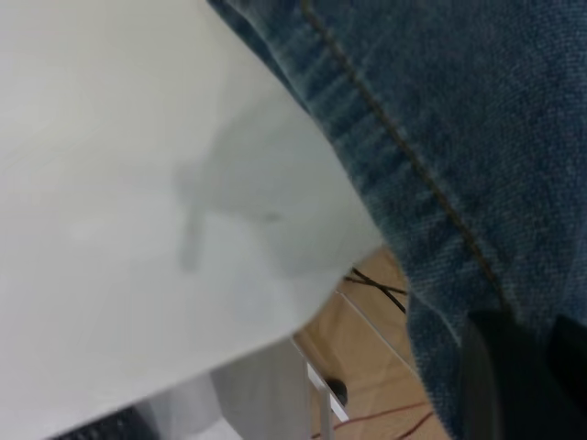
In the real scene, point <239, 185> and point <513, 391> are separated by 14.8 cm, point to point.
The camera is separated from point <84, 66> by 21.3 cm.
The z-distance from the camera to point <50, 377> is 27.0 cm.
